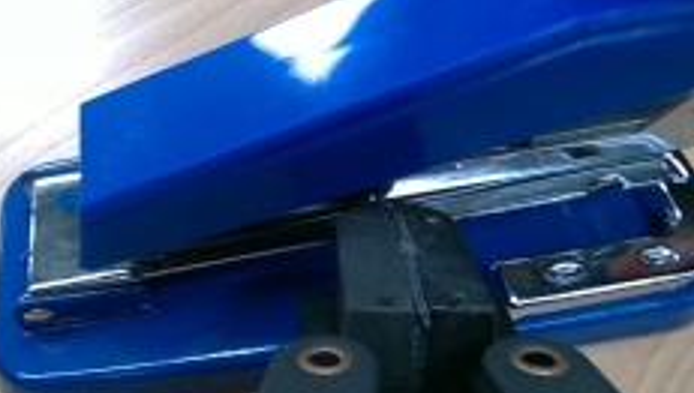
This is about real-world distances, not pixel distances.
The distance separating pixel (641, 148) and pixel (431, 160) is roughly 5.1 cm.
From the look of it, pixel (641, 148) is 11.8 cm from the camera.
In this image, the depth of pixel (527, 22) is roughly 8.7 cm.
From where the picture was taken, pixel (178, 97) is about 9.5 cm away.
Of pixel (431, 160) and pixel (593, 310), the one with the larger depth is pixel (593, 310).
Looking through the camera, pixel (374, 262) is about 7.8 cm away.
